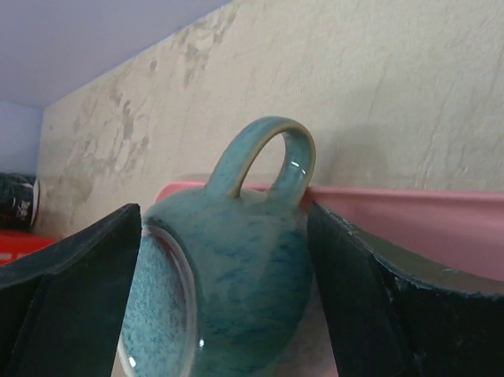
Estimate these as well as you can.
Checking: how far is the small teal dish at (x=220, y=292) from my camera right now? [inches] Tell me briefly. 4.6 in.
Does reaching the pink tray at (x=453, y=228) mean moving the hand left or right? Tell me briefly. My answer: right.
